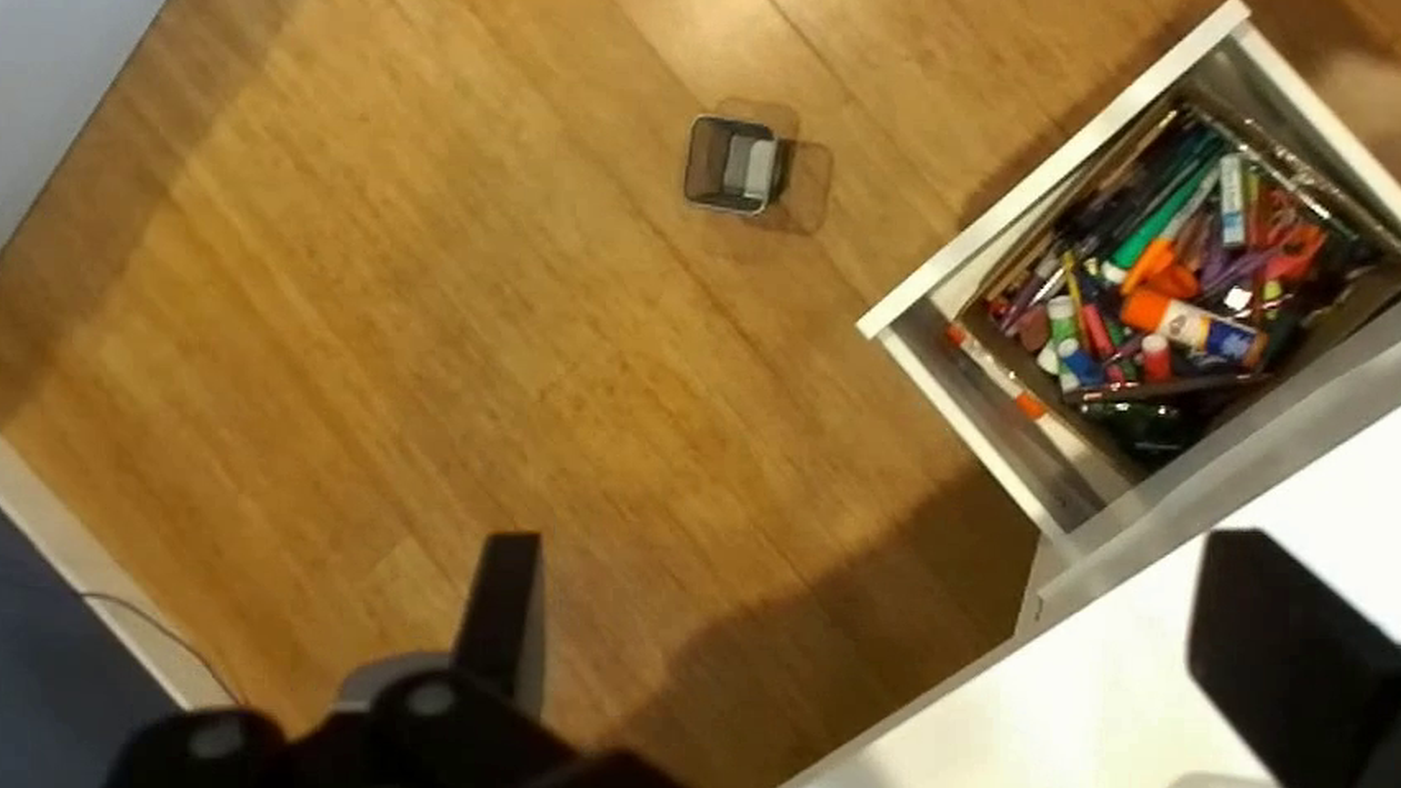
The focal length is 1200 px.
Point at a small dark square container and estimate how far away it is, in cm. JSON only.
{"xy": [708, 160], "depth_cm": 136.5}
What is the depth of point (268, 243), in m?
1.657
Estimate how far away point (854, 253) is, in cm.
137.3
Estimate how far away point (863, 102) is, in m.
1.332
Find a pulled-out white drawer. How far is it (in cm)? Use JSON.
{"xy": [1060, 168], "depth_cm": 84.2}
